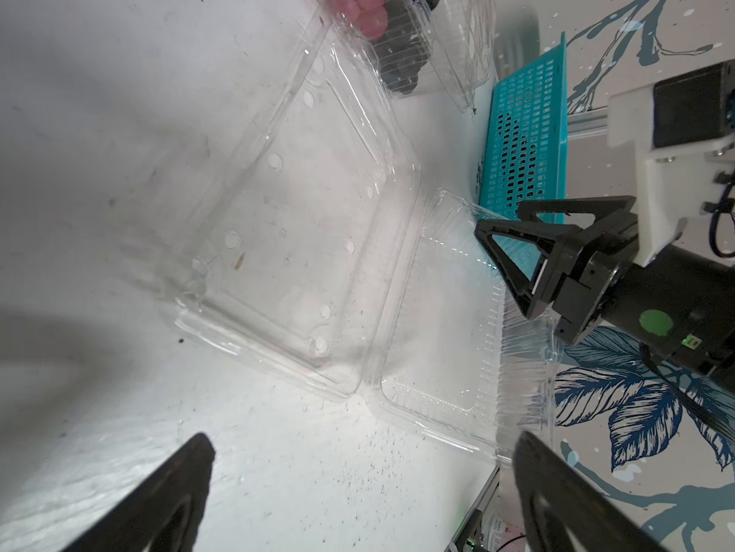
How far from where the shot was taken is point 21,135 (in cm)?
8.3

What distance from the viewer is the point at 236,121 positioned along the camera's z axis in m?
0.137

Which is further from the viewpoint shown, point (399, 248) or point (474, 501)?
point (474, 501)

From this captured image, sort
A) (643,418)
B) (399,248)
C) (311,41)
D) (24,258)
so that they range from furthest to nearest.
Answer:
(643,418) > (399,248) > (311,41) > (24,258)

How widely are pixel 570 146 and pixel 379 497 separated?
2.644 ft

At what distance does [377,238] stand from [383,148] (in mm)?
68

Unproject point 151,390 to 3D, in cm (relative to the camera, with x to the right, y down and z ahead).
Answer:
(-8.0, 4.0, 11.3)

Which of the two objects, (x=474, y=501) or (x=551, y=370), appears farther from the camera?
(x=551, y=370)

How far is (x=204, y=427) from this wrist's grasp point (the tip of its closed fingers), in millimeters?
77

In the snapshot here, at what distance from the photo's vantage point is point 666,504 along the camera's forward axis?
55.1 cm

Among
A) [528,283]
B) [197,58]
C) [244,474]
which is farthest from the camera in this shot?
[528,283]

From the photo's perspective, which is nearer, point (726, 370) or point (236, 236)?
point (236, 236)

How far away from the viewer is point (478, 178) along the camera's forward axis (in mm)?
485

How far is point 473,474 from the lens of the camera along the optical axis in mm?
513

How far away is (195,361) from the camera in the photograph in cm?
12.7

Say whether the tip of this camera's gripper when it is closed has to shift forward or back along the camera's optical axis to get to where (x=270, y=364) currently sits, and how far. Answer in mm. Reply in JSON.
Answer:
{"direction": "forward", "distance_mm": 63}

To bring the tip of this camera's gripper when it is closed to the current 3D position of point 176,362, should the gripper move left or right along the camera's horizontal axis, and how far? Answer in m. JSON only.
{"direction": "left", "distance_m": 0.073}

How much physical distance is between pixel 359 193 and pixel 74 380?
0.566ft

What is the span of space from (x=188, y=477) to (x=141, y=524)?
1.7 cm

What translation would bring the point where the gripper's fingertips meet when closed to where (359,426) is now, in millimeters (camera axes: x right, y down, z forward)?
(-5, 55, 134)

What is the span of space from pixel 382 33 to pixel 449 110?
0.194 meters

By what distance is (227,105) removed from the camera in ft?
0.436

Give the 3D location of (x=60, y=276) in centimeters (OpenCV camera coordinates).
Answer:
(-9.3, 0.0, 9.1)

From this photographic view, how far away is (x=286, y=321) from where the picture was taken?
16.7 cm

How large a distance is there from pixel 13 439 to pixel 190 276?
6.4cm

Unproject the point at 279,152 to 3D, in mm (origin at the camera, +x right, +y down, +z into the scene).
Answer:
(-46, -60, 158)

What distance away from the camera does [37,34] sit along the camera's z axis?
8.4cm
